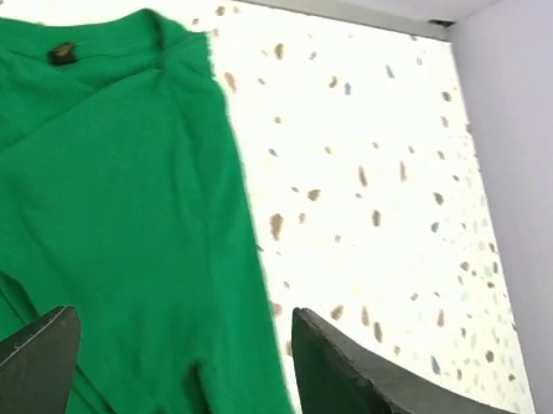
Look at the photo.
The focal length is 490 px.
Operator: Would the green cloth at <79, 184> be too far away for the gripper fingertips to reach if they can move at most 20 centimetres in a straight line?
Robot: No.
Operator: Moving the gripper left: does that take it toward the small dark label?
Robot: Yes.
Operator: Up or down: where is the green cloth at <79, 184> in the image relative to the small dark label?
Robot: Down.
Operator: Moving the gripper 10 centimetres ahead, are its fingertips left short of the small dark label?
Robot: Yes.
